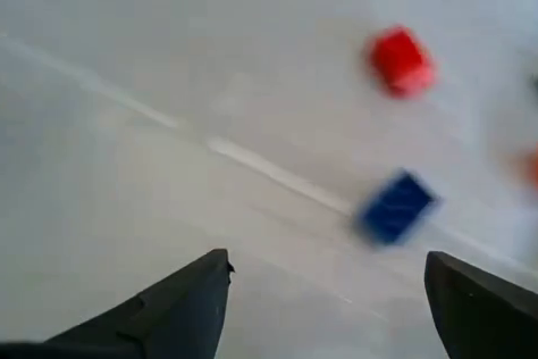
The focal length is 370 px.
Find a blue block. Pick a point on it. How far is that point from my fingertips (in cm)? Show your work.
Where the fingertips would meet: pixel (330, 265), depth ≈ 10.9 cm
Blue block: pixel (397, 207), depth ≈ 25.2 cm
Forward = object depth - fingertip depth = 25.2 - 10.9 = 14.3 cm
Right of the fingertips ≈ 6.0 cm
Down from the fingertips ≈ -1.5 cm
Total distance = sqrt(forward^2 + right^2 + down^2) = sqrt(14.3^2 + 6.0^2 + (-1.5)^2) = 15.6 cm
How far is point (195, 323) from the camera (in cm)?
7.9
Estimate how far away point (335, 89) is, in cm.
29.2
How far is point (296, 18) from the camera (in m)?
0.304
